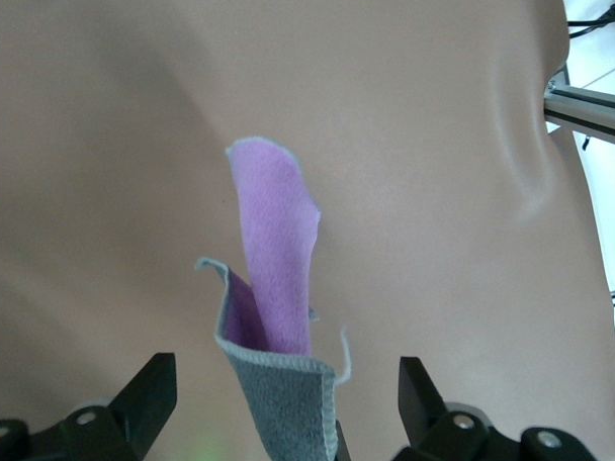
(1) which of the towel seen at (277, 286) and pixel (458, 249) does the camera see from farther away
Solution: Pixel (458, 249).
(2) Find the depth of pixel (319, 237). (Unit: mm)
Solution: 592 millimetres.
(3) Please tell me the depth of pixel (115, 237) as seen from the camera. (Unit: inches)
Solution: 21.4 inches.
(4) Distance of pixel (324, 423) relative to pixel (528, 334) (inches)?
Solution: 29.3 inches.
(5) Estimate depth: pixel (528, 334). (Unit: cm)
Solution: 76.3 centimetres.
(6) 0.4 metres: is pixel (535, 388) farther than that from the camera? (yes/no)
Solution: Yes.
